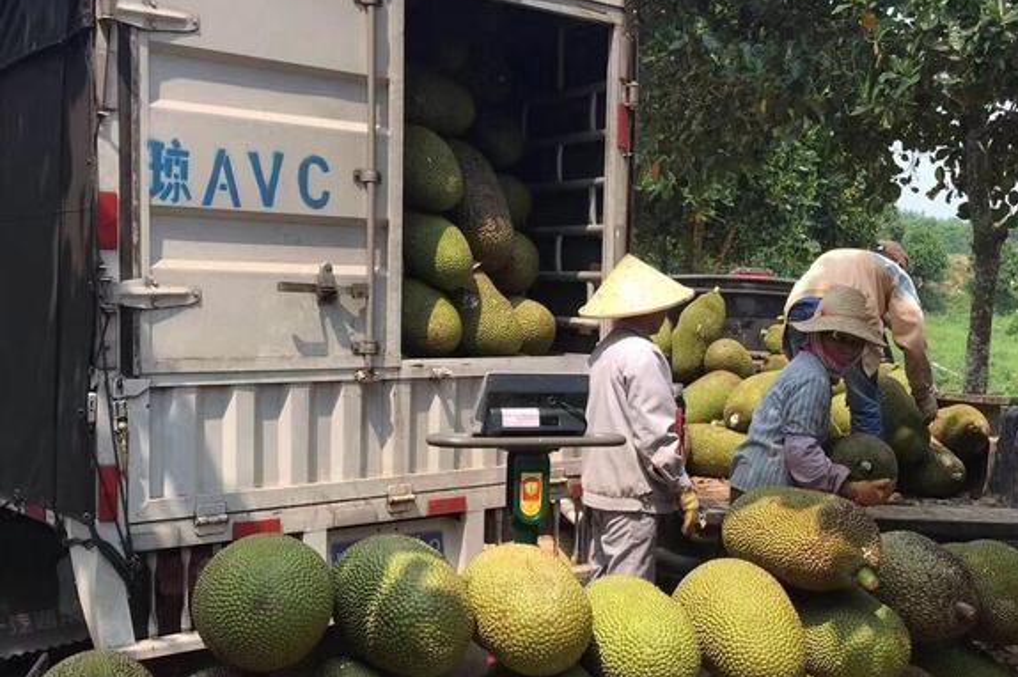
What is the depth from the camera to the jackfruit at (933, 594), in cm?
329.1
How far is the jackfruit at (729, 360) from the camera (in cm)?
695.3
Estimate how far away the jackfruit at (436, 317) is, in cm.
517.6
